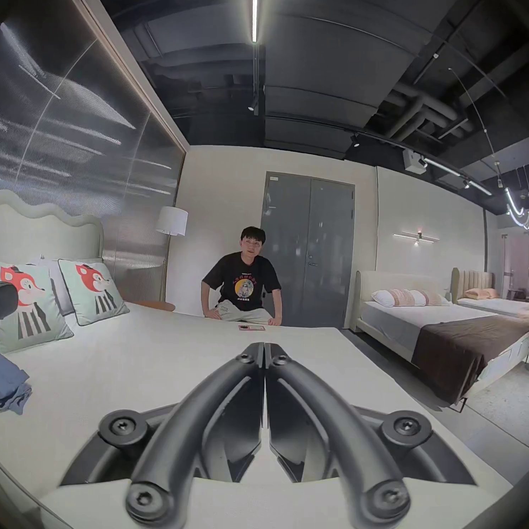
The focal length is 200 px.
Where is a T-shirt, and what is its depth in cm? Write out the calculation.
Location: (242, 281)
Edge pixels: (221, 301), (266, 258)
Apparent span = sqrt((266 - 221)**2 + (301 - 258)**2) = 62 px
Actual span ~ 54.3 cm
Depth = focal length * actual span / apparent span = 200 * 54.3 / 62 = 175.2 cm
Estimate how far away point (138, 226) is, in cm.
201.4
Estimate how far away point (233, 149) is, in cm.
293.3
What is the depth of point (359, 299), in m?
2.760
